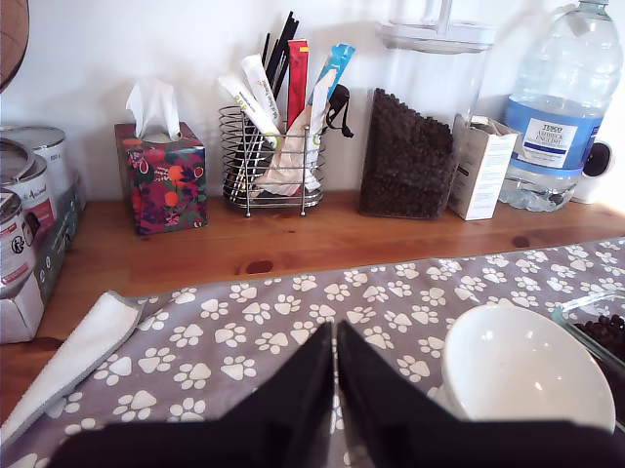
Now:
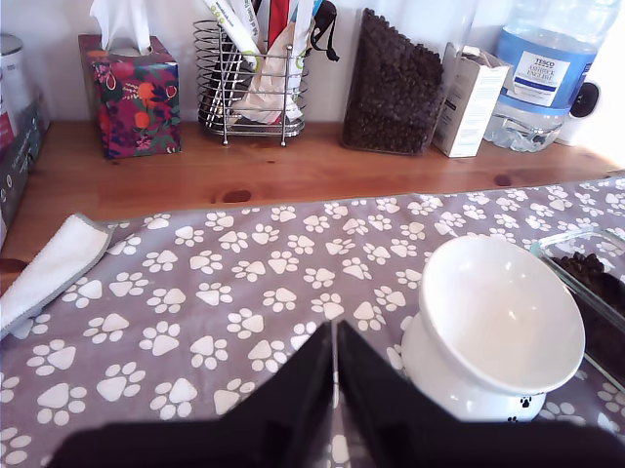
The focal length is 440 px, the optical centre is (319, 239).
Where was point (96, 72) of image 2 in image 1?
[130, 159]
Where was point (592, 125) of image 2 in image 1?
[607, 182]
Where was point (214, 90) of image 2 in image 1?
[237, 168]
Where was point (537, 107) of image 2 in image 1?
[549, 169]
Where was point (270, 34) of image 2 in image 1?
[288, 116]
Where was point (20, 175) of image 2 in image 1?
[57, 255]
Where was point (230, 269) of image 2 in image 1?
[254, 341]
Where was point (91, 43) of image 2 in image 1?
[126, 132]
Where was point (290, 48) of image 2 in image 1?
[307, 128]
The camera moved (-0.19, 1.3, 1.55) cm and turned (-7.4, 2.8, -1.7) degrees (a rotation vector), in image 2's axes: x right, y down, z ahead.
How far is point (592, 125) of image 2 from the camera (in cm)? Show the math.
Match in image 1: (607, 182)
Lens distortion: small
Corrected for the turn = (607, 182) rotated by (7.4, -2.8, 1.7) degrees = (586, 134)
Disparity in y = 134 - 125 = 9 px, too small to triangulate
Depth by eye: about 81.6 cm
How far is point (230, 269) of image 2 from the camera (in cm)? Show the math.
Match in image 1: (254, 341)
Lens distortion: small
Corrected for the turn = (254, 341) rotated by (7.4, -2.8, 1.7) degrees = (231, 281)
Disparity in y = 281 - 269 = 12 px
Pixels from centre = 281 - 239 = 42 px
Depth = (focal length * move down - pixels from centre * move ahead) / disparity = (440 * 1.3 - 42 * 1.55) / 12 = (572 - 65.1) / 12 = 506.9 / 12 = 42.2 cm
